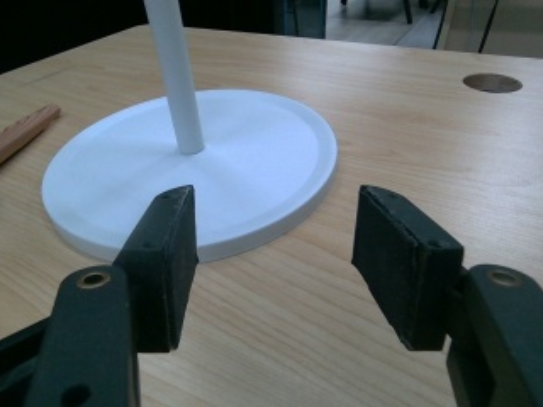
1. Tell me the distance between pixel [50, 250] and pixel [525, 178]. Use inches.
11.6 in
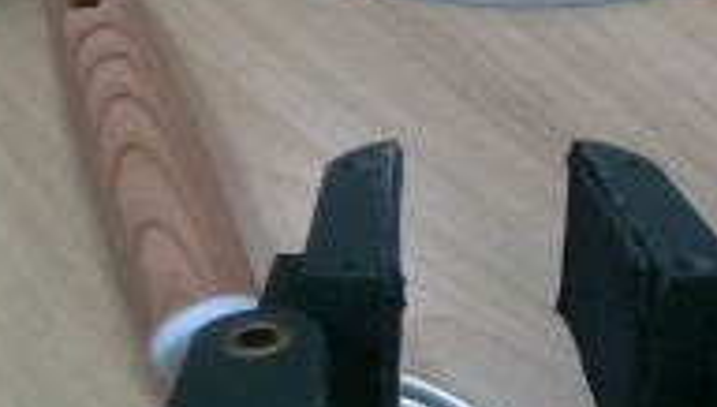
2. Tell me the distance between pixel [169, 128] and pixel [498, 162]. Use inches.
2.7 in
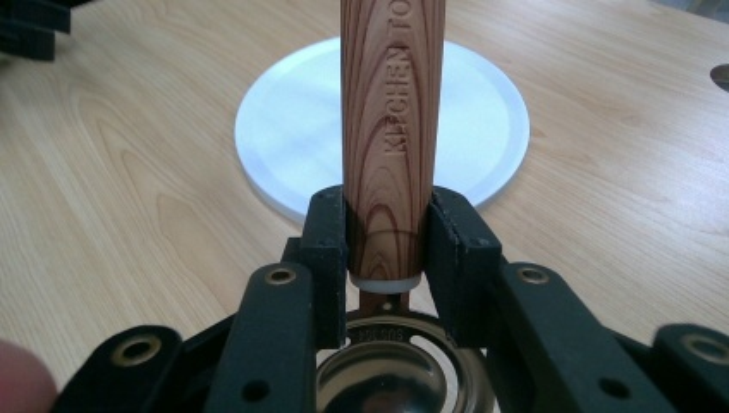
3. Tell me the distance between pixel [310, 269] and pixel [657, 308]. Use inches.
7.9 in
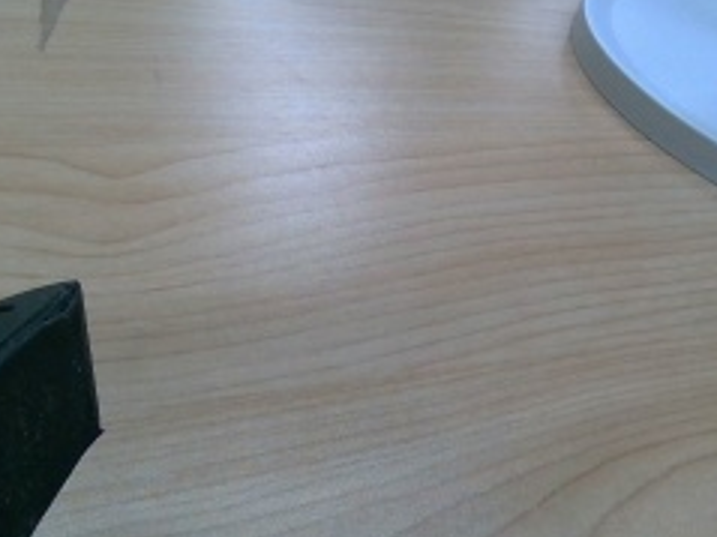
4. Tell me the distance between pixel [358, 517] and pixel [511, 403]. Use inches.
1.8 in
